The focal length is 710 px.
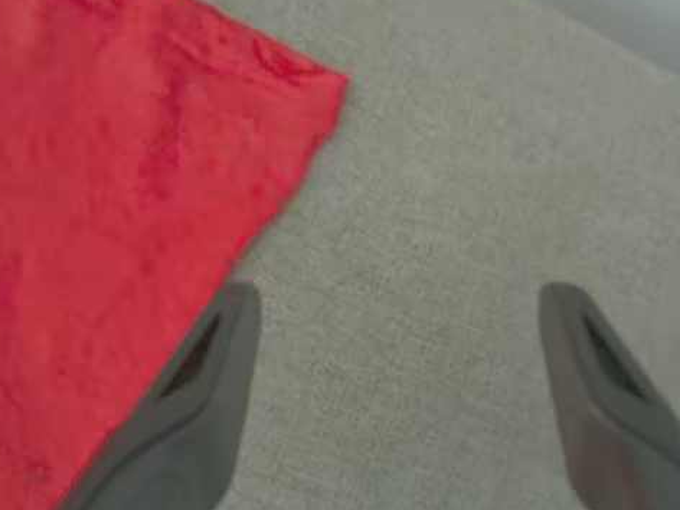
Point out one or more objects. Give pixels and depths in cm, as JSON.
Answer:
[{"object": "grey fabric cushion", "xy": [477, 186], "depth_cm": 27.7}]

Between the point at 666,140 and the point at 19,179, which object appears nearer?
the point at 19,179

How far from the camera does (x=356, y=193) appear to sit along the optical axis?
269 mm

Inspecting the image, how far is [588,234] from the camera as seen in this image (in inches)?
11.03

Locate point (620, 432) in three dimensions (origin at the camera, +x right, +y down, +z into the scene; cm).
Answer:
(3.2, 2.0, 7.8)

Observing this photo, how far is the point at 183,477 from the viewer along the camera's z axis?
7.7 centimetres

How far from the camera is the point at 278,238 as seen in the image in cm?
26.1

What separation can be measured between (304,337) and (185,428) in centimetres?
17.5

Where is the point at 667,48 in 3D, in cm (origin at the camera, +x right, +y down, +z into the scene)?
(23.7, -15.1, 49.5)

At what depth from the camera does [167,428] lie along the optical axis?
80mm

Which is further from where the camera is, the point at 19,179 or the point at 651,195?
the point at 651,195

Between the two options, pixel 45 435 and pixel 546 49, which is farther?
pixel 546 49

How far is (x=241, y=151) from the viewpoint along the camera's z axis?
26.5 cm

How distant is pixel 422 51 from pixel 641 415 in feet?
0.769

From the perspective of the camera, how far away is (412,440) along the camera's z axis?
9.98 inches

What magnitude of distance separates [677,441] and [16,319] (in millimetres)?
224

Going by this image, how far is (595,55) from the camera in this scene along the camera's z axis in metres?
0.304

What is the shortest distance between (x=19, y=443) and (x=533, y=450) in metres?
0.180
